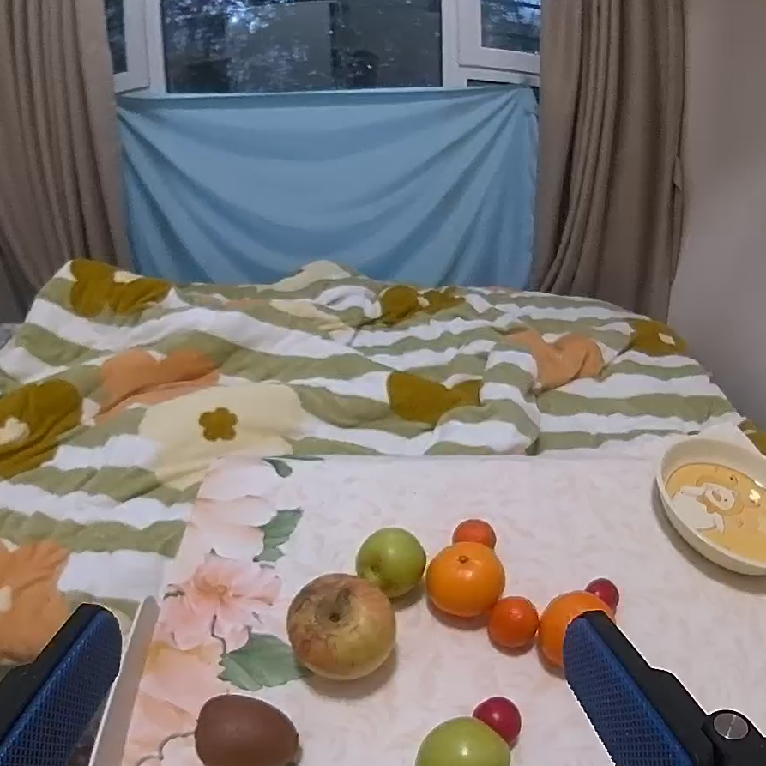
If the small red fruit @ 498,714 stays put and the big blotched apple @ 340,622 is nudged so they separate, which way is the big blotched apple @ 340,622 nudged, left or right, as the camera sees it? left
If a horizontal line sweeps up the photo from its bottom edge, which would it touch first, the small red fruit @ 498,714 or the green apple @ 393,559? the small red fruit
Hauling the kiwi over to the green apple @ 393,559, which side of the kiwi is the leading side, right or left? right
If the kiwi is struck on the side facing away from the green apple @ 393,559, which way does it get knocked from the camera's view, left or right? right
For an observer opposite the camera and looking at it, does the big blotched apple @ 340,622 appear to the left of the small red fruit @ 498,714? no
